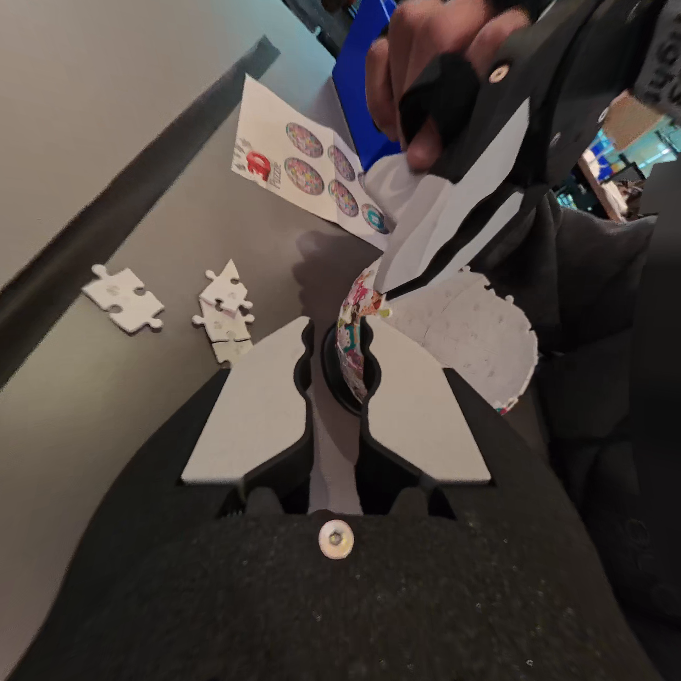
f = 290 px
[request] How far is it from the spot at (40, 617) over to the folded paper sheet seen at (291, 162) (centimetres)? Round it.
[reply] About 34 centimetres
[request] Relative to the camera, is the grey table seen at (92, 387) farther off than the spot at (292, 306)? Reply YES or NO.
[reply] NO
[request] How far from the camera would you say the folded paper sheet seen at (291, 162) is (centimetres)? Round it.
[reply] About 29 centimetres
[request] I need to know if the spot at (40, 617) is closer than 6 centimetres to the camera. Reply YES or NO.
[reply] NO
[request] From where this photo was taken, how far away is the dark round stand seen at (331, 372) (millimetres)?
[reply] About 221 millimetres
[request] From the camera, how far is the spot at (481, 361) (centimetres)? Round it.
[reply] About 20 centimetres
